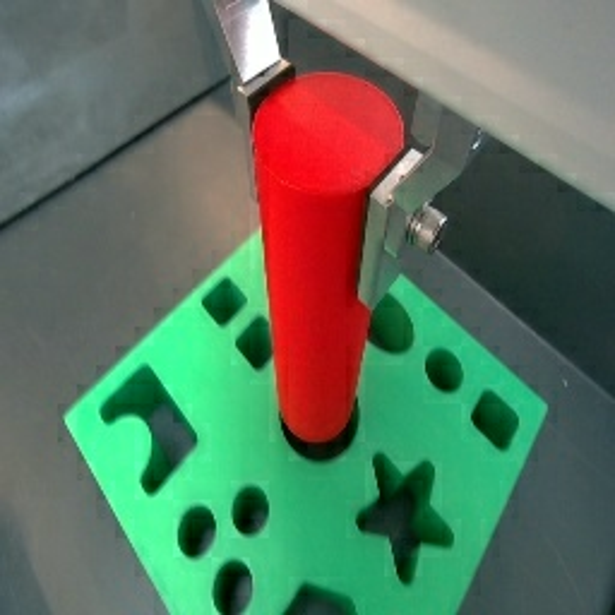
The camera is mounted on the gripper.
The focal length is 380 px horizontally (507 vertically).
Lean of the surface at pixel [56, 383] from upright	90°
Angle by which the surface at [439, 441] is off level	1°
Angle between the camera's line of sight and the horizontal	55°
